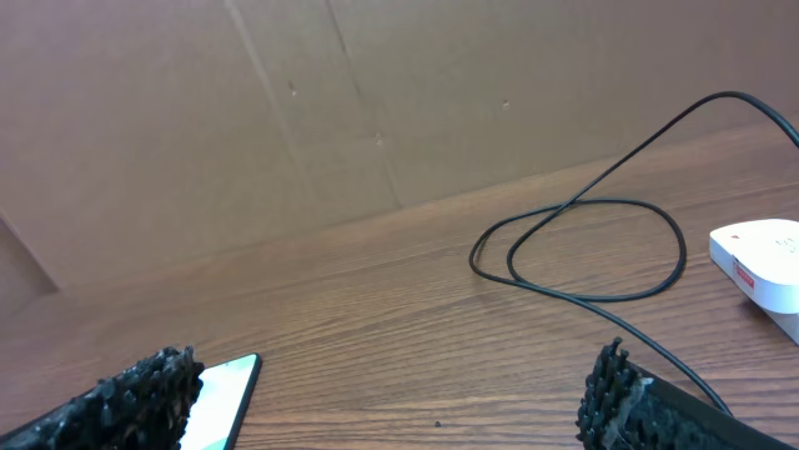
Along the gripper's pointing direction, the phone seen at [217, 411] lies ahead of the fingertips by 19.1 cm.
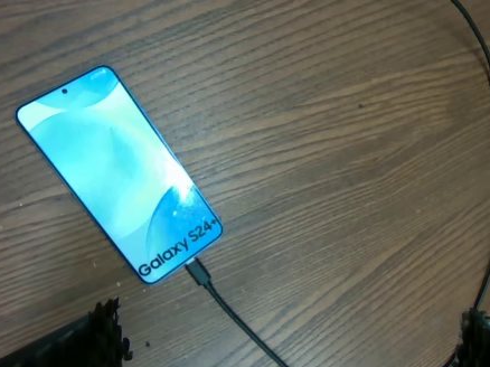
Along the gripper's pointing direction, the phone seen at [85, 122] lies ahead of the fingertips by 19.1 cm.
